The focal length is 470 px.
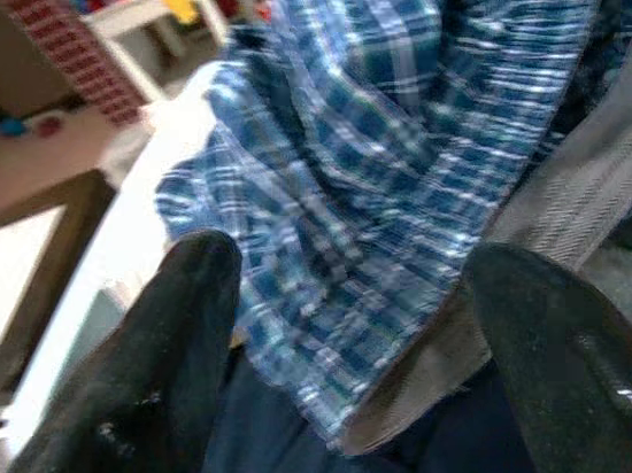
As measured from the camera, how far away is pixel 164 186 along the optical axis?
24.7cm

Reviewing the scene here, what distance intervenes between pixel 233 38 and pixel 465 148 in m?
0.13

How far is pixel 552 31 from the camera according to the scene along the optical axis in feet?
0.47

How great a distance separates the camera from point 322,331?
0.506 feet

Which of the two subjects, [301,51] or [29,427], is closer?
[301,51]

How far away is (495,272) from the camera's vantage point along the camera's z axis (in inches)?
3.62

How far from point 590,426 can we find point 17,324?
32.55 inches

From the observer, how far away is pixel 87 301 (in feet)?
1.00

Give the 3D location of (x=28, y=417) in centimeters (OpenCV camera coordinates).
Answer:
(-15.9, 10.0, 26.4)

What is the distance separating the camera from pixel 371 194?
16.6 centimetres

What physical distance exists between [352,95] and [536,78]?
5.9cm

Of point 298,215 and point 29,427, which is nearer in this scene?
point 298,215

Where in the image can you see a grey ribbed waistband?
[602,178]

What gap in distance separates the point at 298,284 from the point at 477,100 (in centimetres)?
8.7

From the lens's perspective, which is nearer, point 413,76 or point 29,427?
point 413,76

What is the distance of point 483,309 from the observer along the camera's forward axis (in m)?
0.10

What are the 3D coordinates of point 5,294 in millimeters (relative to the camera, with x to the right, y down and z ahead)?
(-513, 96, 788)

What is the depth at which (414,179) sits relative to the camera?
163 millimetres
